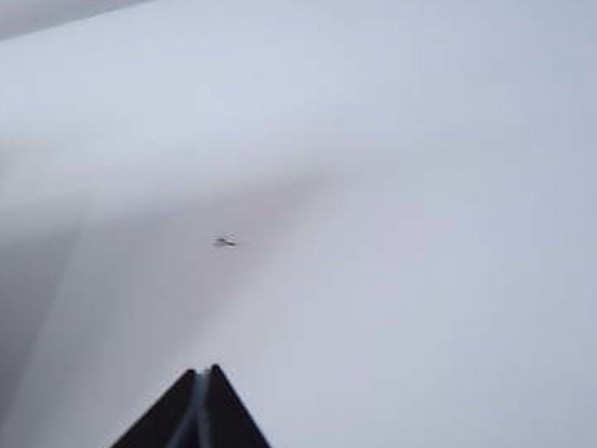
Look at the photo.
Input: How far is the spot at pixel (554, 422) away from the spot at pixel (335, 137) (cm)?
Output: 17.1 centimeters
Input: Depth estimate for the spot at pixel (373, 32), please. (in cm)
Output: 41.2 centimeters
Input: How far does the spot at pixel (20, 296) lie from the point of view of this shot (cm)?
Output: 30.3 centimeters
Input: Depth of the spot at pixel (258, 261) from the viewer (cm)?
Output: 28.9 centimeters
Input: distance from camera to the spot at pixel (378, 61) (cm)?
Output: 38.7 centimeters
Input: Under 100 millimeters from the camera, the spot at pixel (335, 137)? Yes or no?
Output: No
